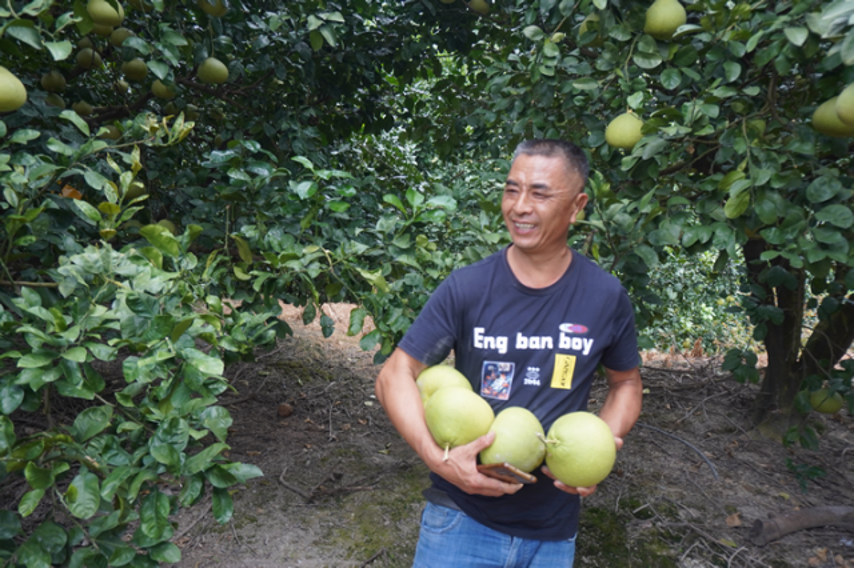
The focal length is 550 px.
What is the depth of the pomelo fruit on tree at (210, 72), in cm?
286.9
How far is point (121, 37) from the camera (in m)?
2.617
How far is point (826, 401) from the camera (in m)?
2.840
